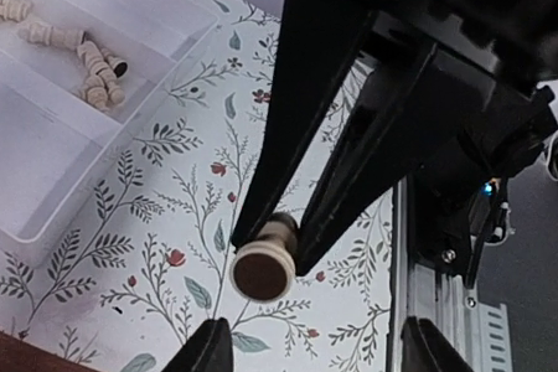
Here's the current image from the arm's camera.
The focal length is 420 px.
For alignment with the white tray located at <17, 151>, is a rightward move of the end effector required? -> No.
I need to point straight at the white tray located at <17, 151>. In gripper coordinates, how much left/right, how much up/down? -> 19 cm left, 3 cm down.
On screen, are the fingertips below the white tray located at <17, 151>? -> Yes.
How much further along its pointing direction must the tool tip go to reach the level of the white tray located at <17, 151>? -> About 13 cm.
